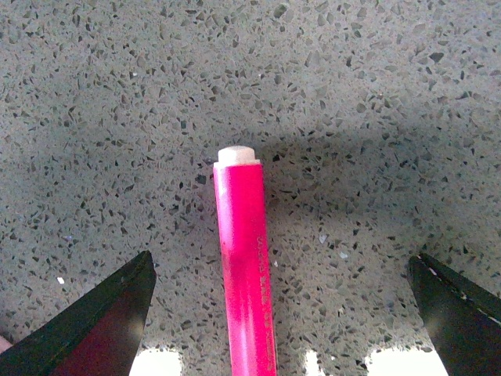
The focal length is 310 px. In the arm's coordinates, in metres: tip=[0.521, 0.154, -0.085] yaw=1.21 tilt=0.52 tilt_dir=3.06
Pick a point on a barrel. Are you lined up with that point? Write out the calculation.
Barrel: pixel (243, 273)
Going straight down, the gripper lands at: (275, 261)
Gap right in the image ≈ -0.009 m
Gap up in the image ≈ -0.002 m
Image right, in the arm's axes = (cos(yaw), sin(yaw)) = (cos(1.21), sin(1.21)) = (0.353, 0.936)
Image up, in the arm's axes = (-sin(yaw), cos(yaw)) = (-0.936, 0.353)
Move = gap right · image right + gap up · image up = -0.009 · (0.353, 0.936) + (-0.002) · (-0.936, 0.353) = (-0.001, -0.009) m
Target = tip + move = (0.521, 0.154) + (-0.001, -0.009) = (0.520, 0.145) m
Length of the move = √((-0.001)² + (-0.009)²) = 0.009 m
Lined up (within 0.02 m)? 0.009 < 0.02, so yes
